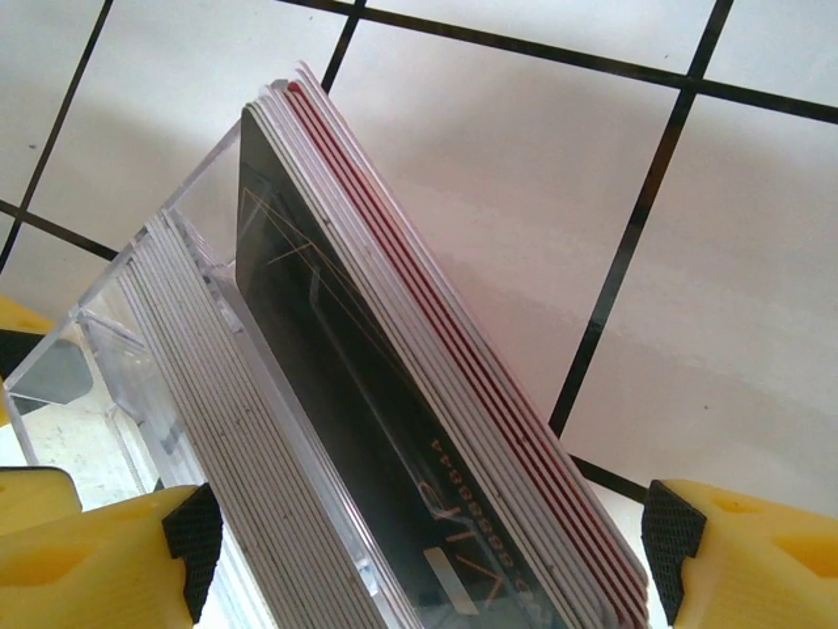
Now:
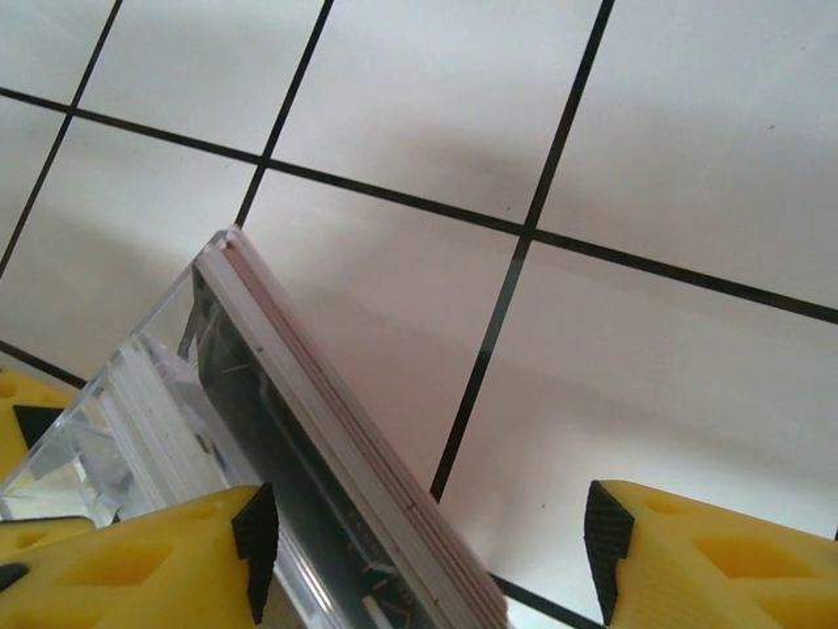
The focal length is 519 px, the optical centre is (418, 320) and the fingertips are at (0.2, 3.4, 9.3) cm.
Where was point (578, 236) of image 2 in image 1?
[752, 85]
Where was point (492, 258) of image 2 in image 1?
[642, 123]
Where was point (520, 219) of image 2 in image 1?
[682, 68]
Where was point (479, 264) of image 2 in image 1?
[624, 131]
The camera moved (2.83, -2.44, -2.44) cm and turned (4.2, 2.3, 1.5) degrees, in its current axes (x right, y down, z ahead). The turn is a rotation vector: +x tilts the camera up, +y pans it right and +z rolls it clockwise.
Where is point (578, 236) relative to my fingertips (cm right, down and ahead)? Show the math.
In image 1: (752, 85)
Lens distortion: small
Corrected for the turn = (752, 85) rotated by (-4.2, -2.3, -1.5) degrees = (709, 127)
Parallax in x = 709 − 578 = 131 px
Pixels from centre = 709 − 418 = 291 px
Depth = (focal length × move right − pixels from centre × move ahead) / parallax = (519 × 2.83 − 291 × (-2.44)) / 131 = (1468.77 − (-710.04)) / 131 = 2178.81 / 131 = 16.6 cm
Right of the camera = (x − centre x) × depth / focal length = (578 − 418) × 16.6 / 519 = 5.1 cm
Down from the camera = (y − centre y) × depth / focal length = (236 − 320) × 16.6 / 519 = -2.7 cm
Offset = (right, down, depth) − fingertips = (5.1, -2.7, 16.6) − (0.2, 3.4, 9.3) = (4.9, -6.1, 7.3) cm
Between the fingers? no
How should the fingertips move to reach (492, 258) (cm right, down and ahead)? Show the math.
In image 1: (642, 123)
Lens distortion: small
Corrected for the turn = (642, 123) rotated by (-4.2, -2.3, -1.5) degrees = (608, 163)
Parallax in x = 608 − 492 = 116 px
Pixels from centre = 608 − 418 = 190 px
Depth = (focal length × move right − pixels from centre × move ahead) / parallax = (519 × 2.83 − 190 × (-2.44)) / 116 = (1468.77 − (-463.6)) / 116 = 1932.37 / 116 = 16.7 cm
Right of the camera = (x − centre x) × depth / focal length = (492 − 418) × 16.7 / 519 = 2.4 cm
Down from the camera = (y − centre y) × depth / focal length = (258 − 320) × 16.7 / 519 = -2.0 cm
Offset = (right, down, depth) − fingertips = (2.4, -2.0, 16.7) − (0.2, 3.4, 9.3) = (2.2, -5.4, 7.4) cm
Between the fingers? no
